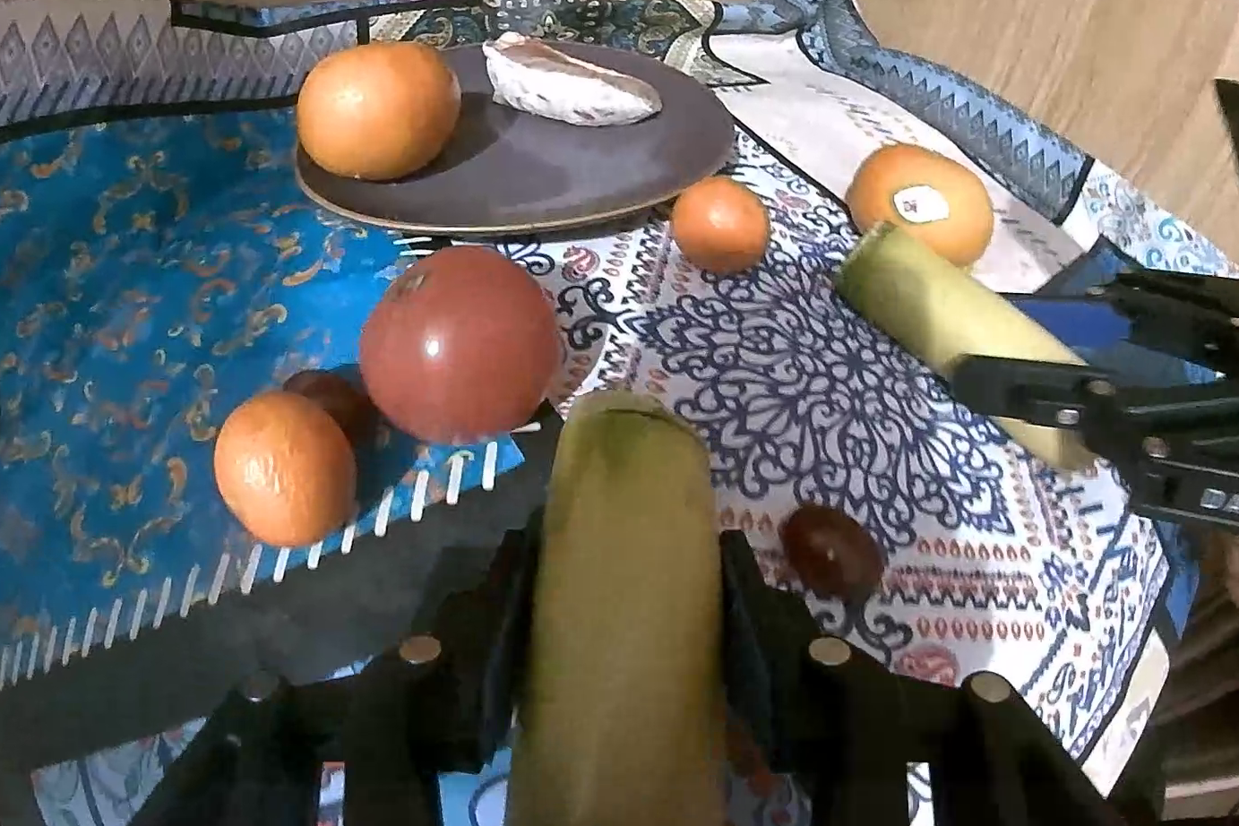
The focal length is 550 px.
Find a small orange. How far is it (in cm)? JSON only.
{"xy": [718, 219], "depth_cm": 16.6}
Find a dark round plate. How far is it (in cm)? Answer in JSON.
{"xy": [509, 170], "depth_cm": 20.9}
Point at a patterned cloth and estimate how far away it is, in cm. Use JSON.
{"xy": [1021, 571], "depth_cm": 12.2}
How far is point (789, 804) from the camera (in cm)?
8.9
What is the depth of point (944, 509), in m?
0.139
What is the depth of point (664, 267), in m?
0.189
